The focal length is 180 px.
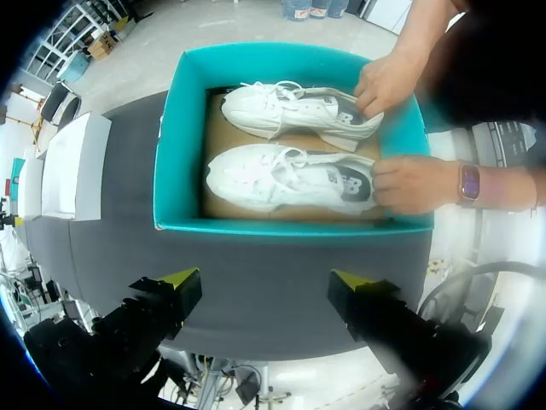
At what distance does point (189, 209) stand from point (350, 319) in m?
0.284

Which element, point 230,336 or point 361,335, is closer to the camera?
point 361,335

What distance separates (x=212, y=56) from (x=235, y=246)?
0.362m

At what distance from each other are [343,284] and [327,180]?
0.593ft

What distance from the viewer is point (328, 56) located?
20.4cm

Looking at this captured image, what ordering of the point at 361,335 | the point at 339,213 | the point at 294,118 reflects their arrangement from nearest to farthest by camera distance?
1. the point at 361,335
2. the point at 294,118
3. the point at 339,213

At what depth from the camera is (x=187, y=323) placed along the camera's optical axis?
1.140 ft

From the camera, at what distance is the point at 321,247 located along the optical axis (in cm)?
34.8

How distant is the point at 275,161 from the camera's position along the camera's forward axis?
0.242 meters

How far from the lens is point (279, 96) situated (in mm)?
249

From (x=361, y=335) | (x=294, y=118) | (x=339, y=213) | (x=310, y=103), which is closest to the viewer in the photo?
(x=361, y=335)

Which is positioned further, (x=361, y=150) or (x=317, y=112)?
(x=361, y=150)

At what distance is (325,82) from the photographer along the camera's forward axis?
0.910 ft

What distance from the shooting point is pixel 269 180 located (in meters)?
0.246

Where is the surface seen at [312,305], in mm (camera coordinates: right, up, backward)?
(100, -221, -349)

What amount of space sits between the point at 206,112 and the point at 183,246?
11.38 inches

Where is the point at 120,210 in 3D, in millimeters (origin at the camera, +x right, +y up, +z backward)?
(-370, -12, -344)

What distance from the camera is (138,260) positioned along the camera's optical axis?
345mm

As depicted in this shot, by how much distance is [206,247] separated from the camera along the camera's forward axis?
346mm

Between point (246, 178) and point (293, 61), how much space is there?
0.723 feet

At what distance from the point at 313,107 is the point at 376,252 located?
0.332 meters

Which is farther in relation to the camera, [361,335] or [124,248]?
[124,248]

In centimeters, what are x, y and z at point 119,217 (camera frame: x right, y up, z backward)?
(-37.9, -2.9, -34.4)
